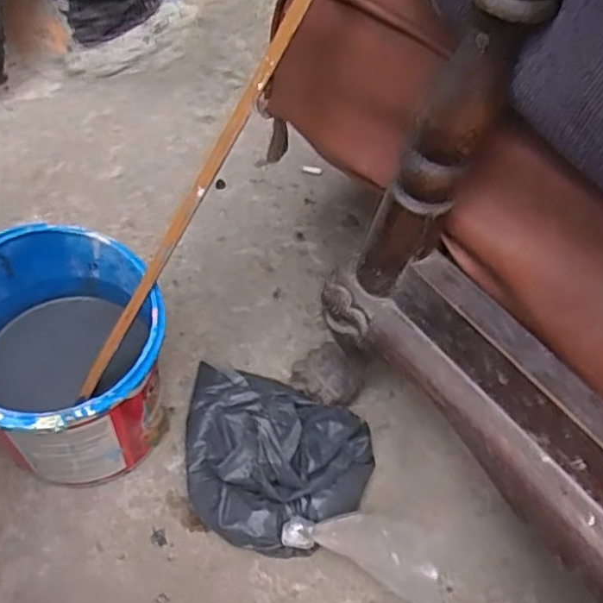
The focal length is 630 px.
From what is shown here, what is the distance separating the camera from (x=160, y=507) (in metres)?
0.595

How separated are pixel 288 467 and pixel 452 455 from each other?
0.678 ft

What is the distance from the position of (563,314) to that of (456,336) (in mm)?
69

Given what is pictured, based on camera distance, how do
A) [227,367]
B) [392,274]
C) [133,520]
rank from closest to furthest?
1. [392,274]
2. [133,520]
3. [227,367]

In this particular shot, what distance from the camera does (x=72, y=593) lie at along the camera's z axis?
1.775ft

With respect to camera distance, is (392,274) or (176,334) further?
(176,334)

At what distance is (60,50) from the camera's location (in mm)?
916

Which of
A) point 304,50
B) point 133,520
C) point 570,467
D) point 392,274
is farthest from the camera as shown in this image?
point 133,520

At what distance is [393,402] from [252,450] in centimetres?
20.2

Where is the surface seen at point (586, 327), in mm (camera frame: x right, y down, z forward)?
(174, 19, 416)

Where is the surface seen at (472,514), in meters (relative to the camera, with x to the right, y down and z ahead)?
(0.167, 0.212, 0.626)

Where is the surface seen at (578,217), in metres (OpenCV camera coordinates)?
(0.157, -0.046, 0.394)

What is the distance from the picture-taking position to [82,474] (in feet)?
1.822

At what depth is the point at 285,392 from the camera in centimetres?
64.1

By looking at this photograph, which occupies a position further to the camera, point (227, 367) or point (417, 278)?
point (227, 367)

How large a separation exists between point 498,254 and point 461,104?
0.121 metres

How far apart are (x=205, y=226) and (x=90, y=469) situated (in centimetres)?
35.4

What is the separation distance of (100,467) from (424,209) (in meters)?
0.369

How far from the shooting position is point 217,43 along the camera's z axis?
3.286 ft

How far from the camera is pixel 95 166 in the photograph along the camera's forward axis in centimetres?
83.0

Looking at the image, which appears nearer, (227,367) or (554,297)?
(554,297)

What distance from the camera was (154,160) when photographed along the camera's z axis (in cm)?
85.7

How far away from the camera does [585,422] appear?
1.344 feet
